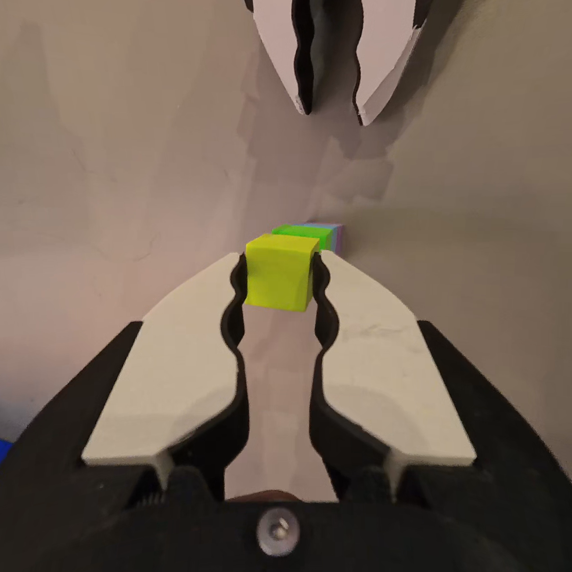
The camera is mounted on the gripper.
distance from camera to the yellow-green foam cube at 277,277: 134mm.
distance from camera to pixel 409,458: 62mm.
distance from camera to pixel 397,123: 204mm.
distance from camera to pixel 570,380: 215mm.
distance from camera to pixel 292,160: 223mm.
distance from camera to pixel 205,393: 73mm.
